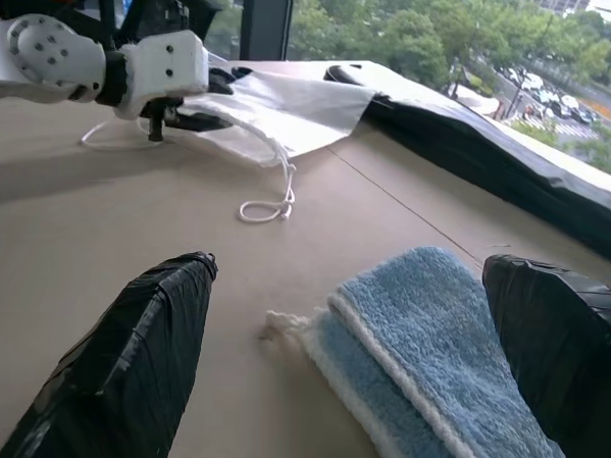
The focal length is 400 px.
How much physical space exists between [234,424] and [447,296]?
15.1 cm

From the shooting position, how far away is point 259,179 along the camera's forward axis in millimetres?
389

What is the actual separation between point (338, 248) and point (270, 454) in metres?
0.173

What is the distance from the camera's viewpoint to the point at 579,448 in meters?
0.066

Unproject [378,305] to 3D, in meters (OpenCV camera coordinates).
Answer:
(0.044, 0.046, 0.242)

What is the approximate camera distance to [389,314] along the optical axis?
238mm

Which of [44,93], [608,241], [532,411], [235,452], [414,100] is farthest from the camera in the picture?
[414,100]

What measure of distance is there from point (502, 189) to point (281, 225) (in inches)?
11.83

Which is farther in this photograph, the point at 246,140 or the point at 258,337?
the point at 246,140

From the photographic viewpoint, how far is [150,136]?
1.305 ft

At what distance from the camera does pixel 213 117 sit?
439 millimetres

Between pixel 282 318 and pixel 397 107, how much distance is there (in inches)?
16.03

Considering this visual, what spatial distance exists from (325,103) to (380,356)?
414 millimetres

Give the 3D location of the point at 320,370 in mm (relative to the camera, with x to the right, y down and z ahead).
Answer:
(8, 76, 218)

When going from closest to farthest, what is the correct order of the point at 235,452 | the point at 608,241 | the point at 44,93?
the point at 235,452 < the point at 44,93 < the point at 608,241

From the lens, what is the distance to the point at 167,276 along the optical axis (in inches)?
3.11

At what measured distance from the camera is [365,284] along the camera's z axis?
9.77 inches

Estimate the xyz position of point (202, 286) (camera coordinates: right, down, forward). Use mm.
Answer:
(-24, 13, 94)

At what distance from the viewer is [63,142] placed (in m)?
0.364

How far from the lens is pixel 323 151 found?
0.473m

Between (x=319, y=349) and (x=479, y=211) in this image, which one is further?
(x=479, y=211)

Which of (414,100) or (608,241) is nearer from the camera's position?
(608,241)

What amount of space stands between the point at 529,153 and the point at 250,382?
0.453 metres
